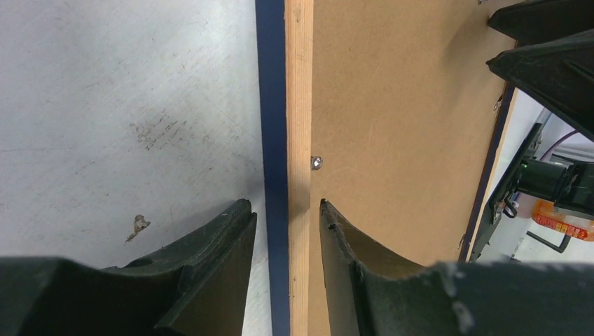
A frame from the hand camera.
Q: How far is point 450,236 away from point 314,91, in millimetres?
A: roughly 326 millimetres
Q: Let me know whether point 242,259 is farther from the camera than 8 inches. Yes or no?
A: no
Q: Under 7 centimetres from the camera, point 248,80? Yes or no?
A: no
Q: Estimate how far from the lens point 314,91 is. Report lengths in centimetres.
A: The camera is 14.8 centimetres from point 314,91.
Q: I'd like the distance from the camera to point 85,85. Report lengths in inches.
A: It's roughly 3.7 inches from the lens.
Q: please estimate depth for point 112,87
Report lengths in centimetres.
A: It's roughly 9.9 centimetres from the lens.
